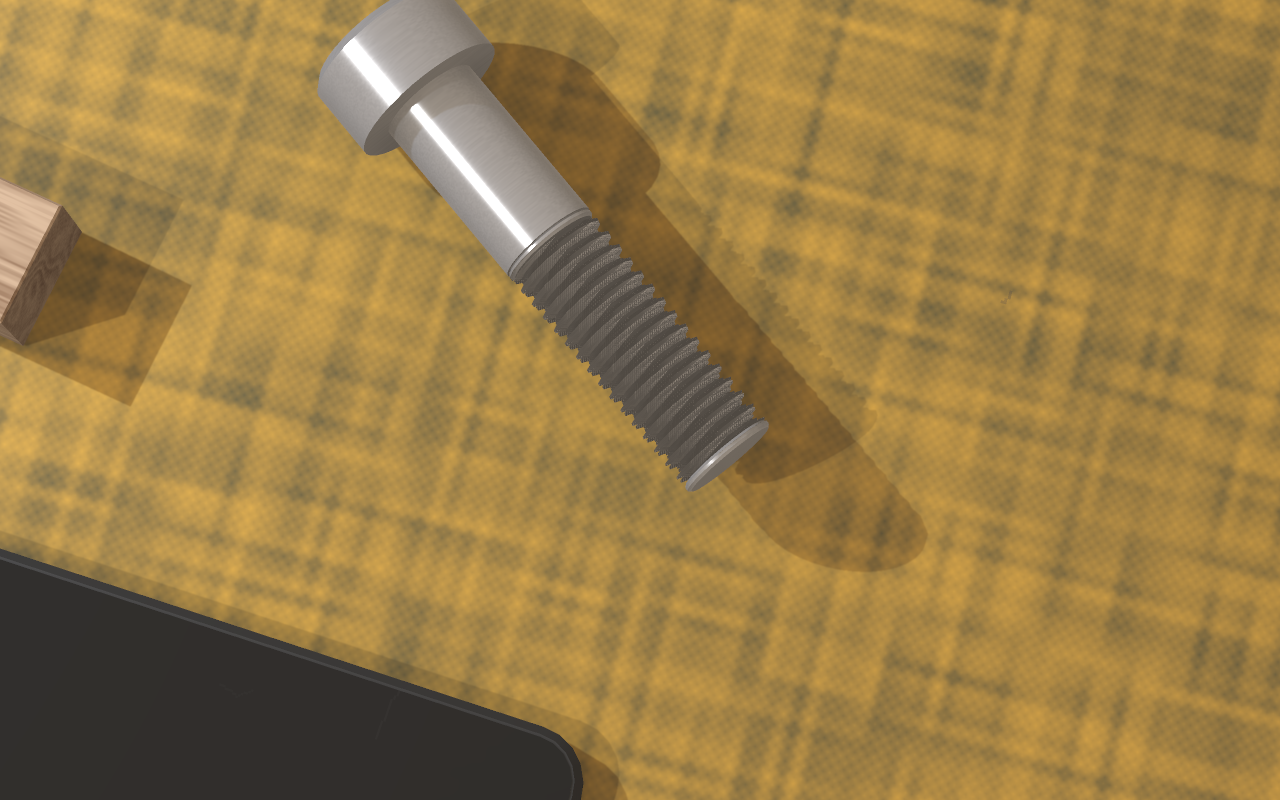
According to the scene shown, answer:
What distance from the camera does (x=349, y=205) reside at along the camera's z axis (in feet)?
1.804

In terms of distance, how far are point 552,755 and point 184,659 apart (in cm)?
6.9

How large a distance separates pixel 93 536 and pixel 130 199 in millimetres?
65

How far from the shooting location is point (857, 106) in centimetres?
55.4

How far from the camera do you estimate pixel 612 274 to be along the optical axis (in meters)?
0.526

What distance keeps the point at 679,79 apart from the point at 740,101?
1.2 centimetres

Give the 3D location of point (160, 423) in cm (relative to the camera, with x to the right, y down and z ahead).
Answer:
(-9.0, 0.4, 54.2)

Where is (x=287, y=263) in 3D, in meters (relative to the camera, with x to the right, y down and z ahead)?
(-0.067, -0.026, 0.548)

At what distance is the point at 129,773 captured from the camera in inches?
20.52

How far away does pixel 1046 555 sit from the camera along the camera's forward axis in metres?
0.538

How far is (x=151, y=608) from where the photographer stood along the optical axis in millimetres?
527

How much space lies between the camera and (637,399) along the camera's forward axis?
1.716 feet

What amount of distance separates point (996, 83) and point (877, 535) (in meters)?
0.091

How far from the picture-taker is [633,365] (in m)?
0.521

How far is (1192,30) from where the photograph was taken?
1.829 ft

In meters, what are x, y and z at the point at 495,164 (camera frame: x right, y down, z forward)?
(-0.026, -0.043, 0.526)

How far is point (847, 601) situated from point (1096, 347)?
0.222 ft

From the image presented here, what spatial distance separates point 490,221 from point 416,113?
24 millimetres
